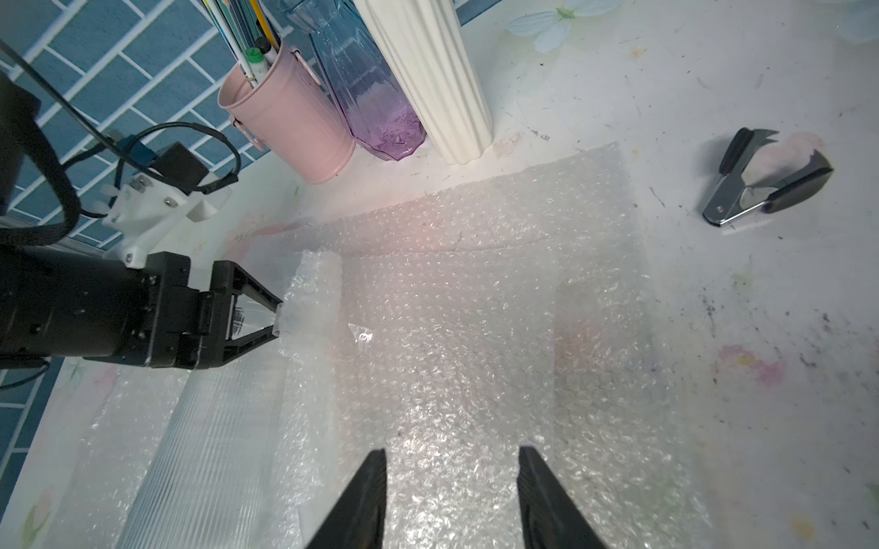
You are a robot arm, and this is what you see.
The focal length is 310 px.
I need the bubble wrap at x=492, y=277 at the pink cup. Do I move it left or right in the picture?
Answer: left
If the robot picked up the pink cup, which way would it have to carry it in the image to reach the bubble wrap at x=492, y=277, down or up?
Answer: down
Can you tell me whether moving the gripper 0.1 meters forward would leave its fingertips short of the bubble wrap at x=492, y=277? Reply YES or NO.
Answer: YES
